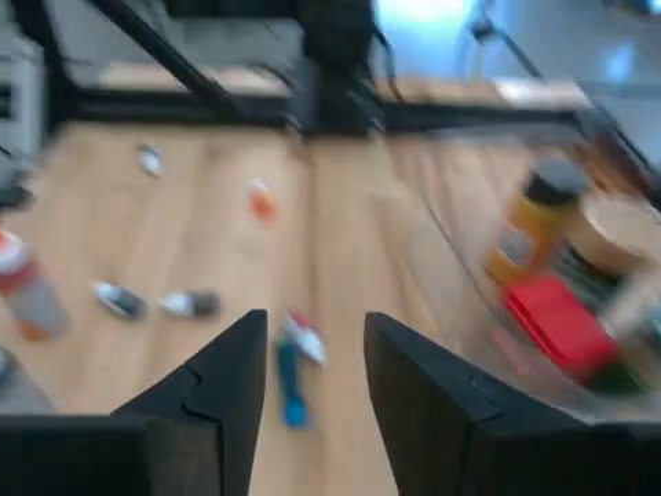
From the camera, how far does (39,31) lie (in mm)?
480

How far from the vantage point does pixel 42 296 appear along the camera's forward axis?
319 mm

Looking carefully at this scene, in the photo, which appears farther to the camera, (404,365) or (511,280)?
(511,280)

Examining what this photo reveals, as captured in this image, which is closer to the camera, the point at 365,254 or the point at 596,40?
the point at 365,254

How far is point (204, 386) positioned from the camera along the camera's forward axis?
65mm

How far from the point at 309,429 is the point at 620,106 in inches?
118.60

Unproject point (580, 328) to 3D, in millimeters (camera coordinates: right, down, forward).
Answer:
(159, 52, 303)

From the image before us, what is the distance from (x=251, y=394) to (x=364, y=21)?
1.671 feet

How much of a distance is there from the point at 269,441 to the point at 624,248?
275 mm

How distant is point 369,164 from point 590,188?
0.253 m

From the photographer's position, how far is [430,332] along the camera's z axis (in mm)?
391

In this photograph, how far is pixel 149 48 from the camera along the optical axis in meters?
0.506

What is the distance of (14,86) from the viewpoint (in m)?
0.590

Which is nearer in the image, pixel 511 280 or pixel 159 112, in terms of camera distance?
pixel 511 280

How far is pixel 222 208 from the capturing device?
47.7cm

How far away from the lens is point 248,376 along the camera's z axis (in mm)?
77

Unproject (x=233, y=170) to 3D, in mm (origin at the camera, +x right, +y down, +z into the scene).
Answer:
(-117, -93, 527)

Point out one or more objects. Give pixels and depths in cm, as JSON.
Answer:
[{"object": "red box", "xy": [562, 320], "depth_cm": 30.6}, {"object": "blue-capped bottle", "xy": [294, 372], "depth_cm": 33.4}]
